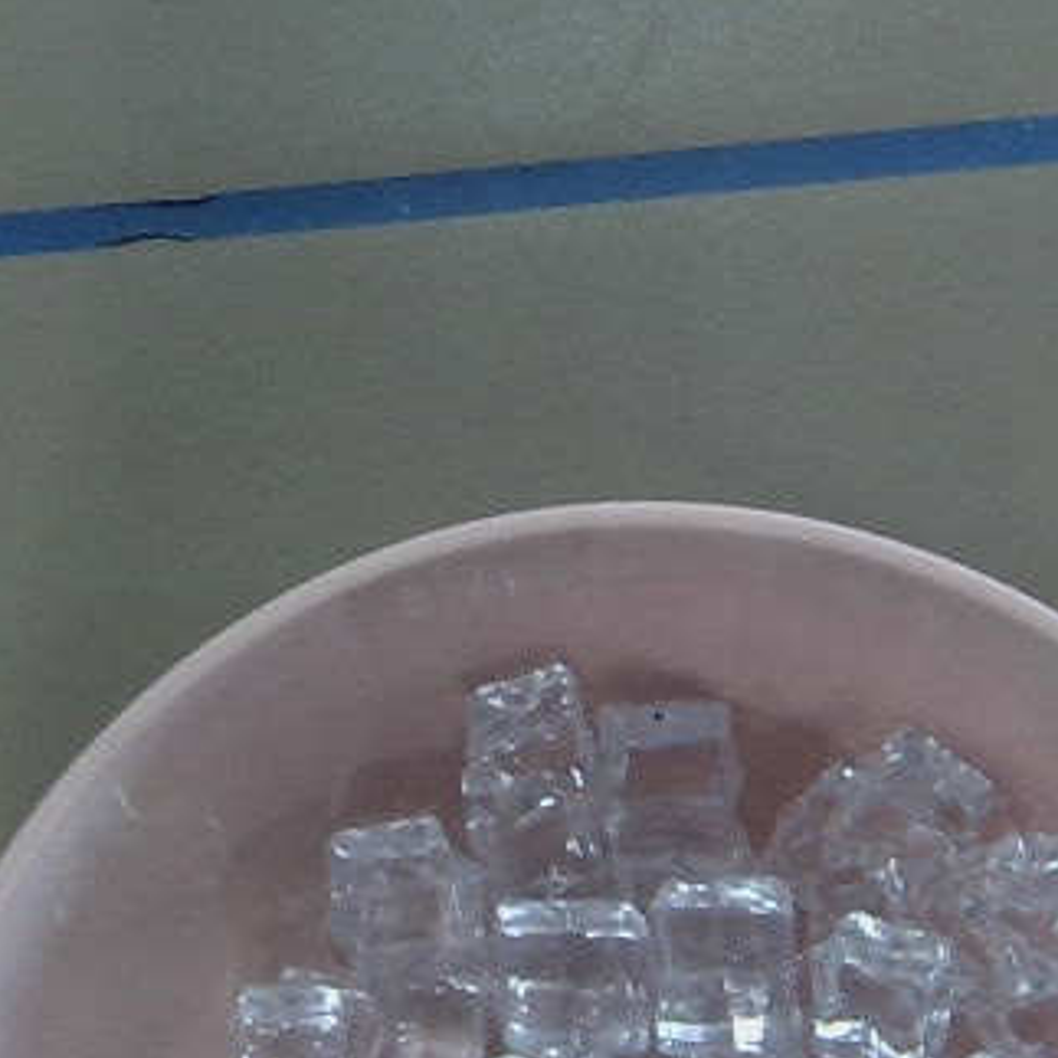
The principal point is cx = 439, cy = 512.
**position of the ice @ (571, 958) wrt camera, x right, y down, z forward, units cm?**
(2.2, 7.4, 25.2)

